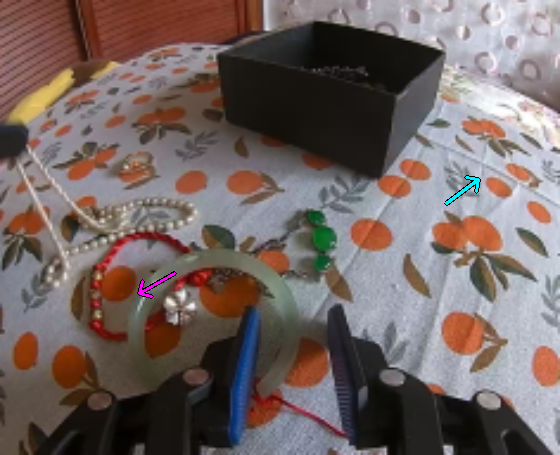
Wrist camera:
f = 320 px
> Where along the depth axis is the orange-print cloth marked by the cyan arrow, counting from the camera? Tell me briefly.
185 millimeters.
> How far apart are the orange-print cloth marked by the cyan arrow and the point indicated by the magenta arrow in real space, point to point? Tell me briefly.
Approximately 212 millimeters.
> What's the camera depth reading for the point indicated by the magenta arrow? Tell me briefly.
The camera is 130 millimeters from the point indicated by the magenta arrow.
